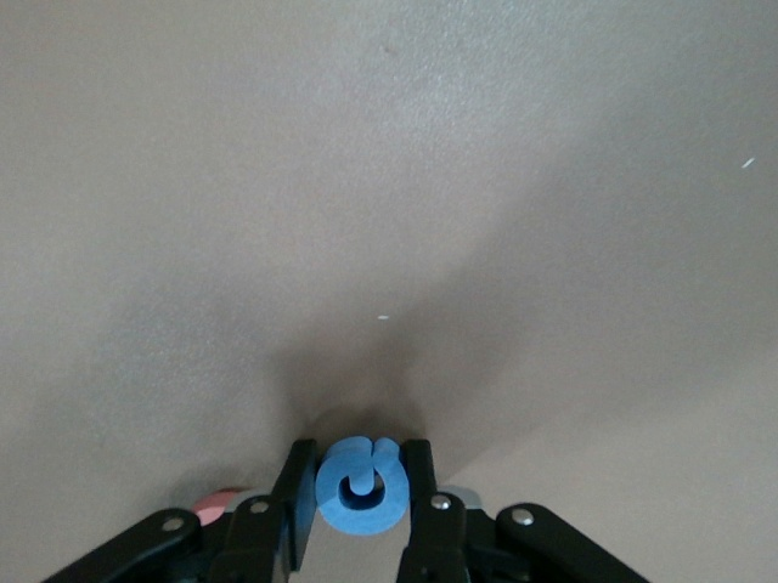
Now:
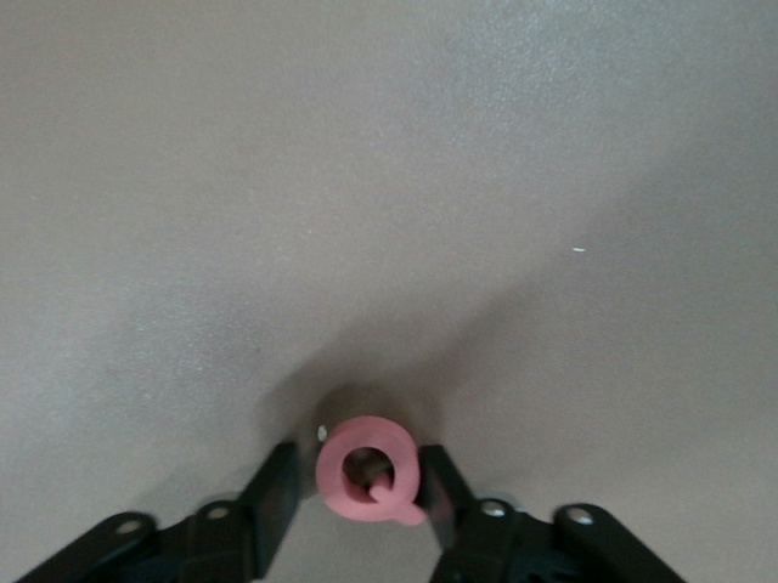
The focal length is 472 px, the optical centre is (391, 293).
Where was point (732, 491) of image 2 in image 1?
[563, 515]
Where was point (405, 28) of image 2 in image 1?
[185, 132]
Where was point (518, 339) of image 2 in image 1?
[342, 405]
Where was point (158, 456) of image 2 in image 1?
[19, 557]
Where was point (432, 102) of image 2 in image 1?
[223, 198]
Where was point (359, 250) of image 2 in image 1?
[179, 342]
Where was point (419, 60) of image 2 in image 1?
[204, 160]
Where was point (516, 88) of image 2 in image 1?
[299, 176]
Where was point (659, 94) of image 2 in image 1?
[434, 166]
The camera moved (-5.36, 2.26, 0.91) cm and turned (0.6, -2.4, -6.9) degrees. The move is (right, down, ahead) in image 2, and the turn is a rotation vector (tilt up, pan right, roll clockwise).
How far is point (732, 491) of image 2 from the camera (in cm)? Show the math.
Same point in image 1: (563, 515)
Lens distortion: small
With the camera's turn undone = (563, 515) rotated by (-0.6, 2.4, 6.9) degrees = (558, 545)
Disparity in x = 558 - 732 = -174 px
Pixels from centre = 558 - 391 = 167 px
Depth = (focal length · move right - pixels from centre · move ahead) / disparity = (472 · (-5.36) - 167 · 0.91) / (-174) = (-2529.92 - 151.97) / (-174) = -2681.89 / (-174) = 15.4 cm
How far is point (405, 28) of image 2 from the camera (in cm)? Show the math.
Same point in image 1: (185, 132)
Lens distortion: small
With the camera's turn undone = (185, 132) rotated by (-0.6, 2.4, 6.9) degrees = (229, 118)
Disparity in x = 229 - 405 = -176 px
Pixels from centre = 229 - 391 = -162 px
Depth = (focal length · move right - pixels from centre · move ahead) / disparity = (472 · (-5.36) - (-162) · 0.91) / (-176) = (-2529.92 - (-147.42)) / (-176) = -2382.5 / (-176) = 13.5 cm
